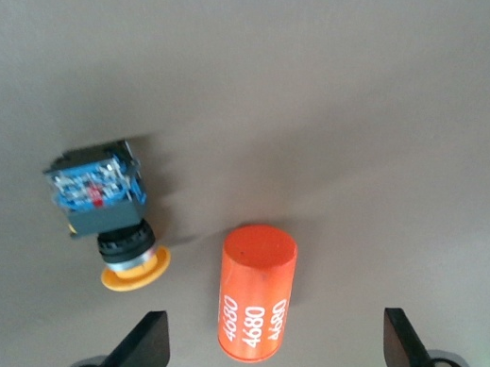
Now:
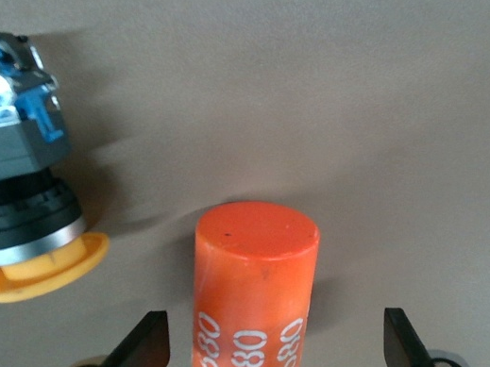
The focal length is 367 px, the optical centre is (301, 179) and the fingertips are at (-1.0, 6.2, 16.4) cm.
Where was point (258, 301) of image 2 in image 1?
[259, 291]
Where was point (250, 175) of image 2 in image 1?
[256, 209]
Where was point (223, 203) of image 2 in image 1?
[240, 226]
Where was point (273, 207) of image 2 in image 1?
[269, 230]
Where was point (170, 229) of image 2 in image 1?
[205, 241]
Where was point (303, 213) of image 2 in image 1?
[289, 235]
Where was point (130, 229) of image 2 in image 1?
[182, 242]
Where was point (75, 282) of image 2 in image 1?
[156, 279]
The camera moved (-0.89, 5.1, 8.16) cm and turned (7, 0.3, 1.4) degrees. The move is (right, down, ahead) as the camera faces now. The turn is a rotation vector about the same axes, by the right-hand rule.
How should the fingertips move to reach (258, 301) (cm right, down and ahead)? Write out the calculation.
Match in image 1: (259, 291)
Lens distortion: small
With the camera's turn undone = (259, 291) rotated by (-7, -0.3, -1.4) degrees = (258, 343)
Disparity in y = 343 - 301 = 42 px
Pixels from centre = 343 - 179 = 164 px
Depth = (focal length × move down - pixels from centre × move ahead) / disparity = (367 × 5.1 - 164 × 8.16) / 42 = (1871.7 - 1338.24) / 42 = 533.46 / 42 = 12.7 cm
Right of the camera = (x - centre x) × depth / focal length = (258 - 301) × 12.7 / 367 = -1.5 cm
Down from the camera = (y - centre y) × depth / focal length = (301 - 179) × 12.7 / 367 = 4.2 cm
Offset = (right, down, depth) - fingertips = (-1.5, 4.2, 12.7) - (-1.0, 6.2, 16.4) = (-0.5, -2.0, -3.7) cm
Would closing now pinch that exact spot? no
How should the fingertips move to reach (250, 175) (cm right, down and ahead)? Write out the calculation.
Match in image 1: (256, 209)
Lens distortion: small
With the camera's turn undone = (256, 209) rotated by (-7, -0.3, -1.4) degrees = (255, 256)
Disparity in y = 256 - 175 = 81 px
Pixels from centre = 256 - 179 = 77 px
Depth = (focal length × move down - pixels from centre × move ahead) / disparity = (367 × 5.1 - 77 × 8.16) / 81 = (1871.7 - 628.32) / 81 = 1243.38 / 81 = 15.4 cm
Right of the camera = (x - centre x) × depth / focal length = (250 - 301) × 15.4 / 367 = -2.1 cm
Down from the camera = (y - centre y) × depth / focal length = (175 - 179) × 15.4 / 367 = -0.2 cm
Offset = (right, down, depth) - fingertips = (-2.1, -0.2, 15.4) - (-1.0, 6.2, 16.4) = (-1.1, -6.4, -1.0) cm
Would closing now pinch that exact spot? no
